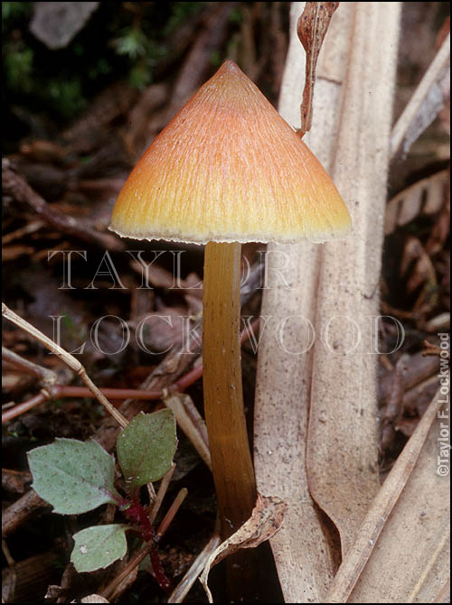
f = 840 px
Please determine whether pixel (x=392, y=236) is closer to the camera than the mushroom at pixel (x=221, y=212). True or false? False
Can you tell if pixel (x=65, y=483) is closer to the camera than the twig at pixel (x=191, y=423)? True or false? True
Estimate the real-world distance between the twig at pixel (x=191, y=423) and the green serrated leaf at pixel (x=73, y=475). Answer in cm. 2.8 centimeters
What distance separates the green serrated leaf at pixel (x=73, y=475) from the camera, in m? 0.109 meters
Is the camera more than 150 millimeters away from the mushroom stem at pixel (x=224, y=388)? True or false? False
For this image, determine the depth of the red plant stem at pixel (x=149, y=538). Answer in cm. 11.3 centimeters
